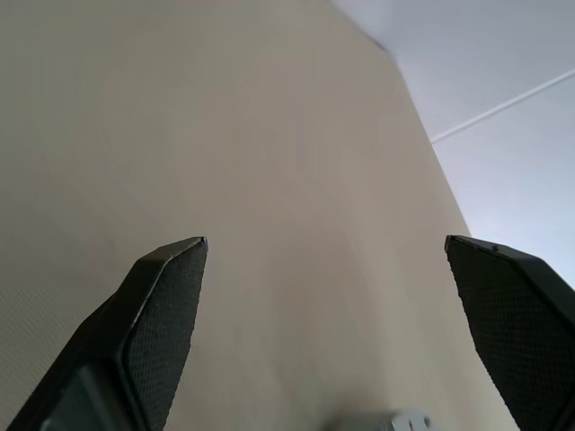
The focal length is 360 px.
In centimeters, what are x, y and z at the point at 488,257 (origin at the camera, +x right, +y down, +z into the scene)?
(4.6, 0.9, 8.2)

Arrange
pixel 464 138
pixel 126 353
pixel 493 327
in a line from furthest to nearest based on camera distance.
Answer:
pixel 464 138
pixel 493 327
pixel 126 353

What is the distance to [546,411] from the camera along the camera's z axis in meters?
0.06

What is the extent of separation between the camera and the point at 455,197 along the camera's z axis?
2.212 feet

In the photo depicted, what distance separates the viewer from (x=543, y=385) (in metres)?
0.06

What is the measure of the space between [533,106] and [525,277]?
658mm

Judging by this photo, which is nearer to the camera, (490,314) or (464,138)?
(490,314)

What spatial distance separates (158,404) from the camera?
0.07 meters

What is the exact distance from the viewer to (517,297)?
0.07m

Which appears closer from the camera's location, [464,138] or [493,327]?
[493,327]

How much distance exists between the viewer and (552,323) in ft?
0.20

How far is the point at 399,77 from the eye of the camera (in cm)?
68.3

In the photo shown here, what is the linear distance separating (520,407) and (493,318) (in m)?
0.02

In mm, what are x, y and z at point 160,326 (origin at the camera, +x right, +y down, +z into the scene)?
(-25, 21, 69)

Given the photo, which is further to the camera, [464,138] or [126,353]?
[464,138]

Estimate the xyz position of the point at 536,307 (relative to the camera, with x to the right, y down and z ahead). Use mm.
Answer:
(46, 17, 65)

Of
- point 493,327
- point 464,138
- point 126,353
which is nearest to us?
point 126,353

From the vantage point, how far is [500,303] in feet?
0.25

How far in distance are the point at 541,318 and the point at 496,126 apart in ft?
2.17

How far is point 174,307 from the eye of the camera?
3.04 inches

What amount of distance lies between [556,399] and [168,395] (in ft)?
0.24

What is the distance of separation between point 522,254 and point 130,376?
8.1 cm
